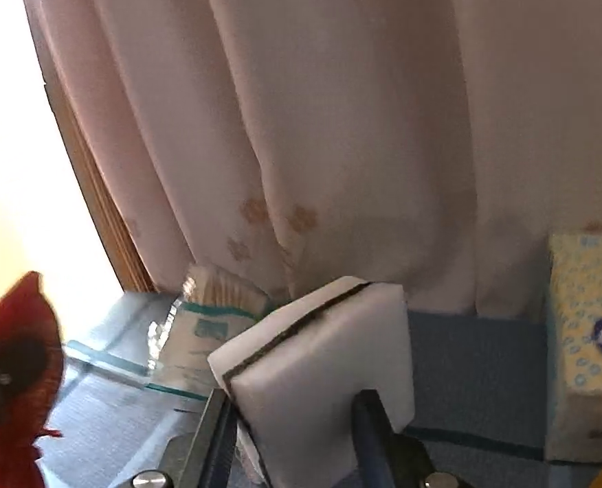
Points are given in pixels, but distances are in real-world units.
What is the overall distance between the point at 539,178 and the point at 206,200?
0.698 ft

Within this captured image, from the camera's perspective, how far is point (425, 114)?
8.36 inches

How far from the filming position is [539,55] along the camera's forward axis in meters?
0.169

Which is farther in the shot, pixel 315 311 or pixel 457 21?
pixel 457 21

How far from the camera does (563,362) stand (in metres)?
0.139

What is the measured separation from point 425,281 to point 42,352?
0.763ft

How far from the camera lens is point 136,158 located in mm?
288

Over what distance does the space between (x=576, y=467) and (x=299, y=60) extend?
0.234 meters

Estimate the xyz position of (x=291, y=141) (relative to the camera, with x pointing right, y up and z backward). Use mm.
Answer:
(-5, 57, -230)

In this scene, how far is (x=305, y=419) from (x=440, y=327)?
164mm

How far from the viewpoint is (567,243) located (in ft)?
0.675

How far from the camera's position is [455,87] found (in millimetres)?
200

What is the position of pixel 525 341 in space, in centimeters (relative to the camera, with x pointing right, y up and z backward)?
(13.1, -5.3, -21.7)

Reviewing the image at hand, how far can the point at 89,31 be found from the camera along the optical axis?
234 mm

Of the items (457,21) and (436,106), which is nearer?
(457,21)

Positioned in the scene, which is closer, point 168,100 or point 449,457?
point 449,457

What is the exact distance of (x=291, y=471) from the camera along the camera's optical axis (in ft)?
0.358

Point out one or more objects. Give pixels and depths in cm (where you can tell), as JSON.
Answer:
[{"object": "pale curtain", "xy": [355, 60], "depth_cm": 20.2}, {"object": "clear plastic packet", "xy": [204, 328]}, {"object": "white sponge block", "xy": [321, 369], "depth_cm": 10.8}]
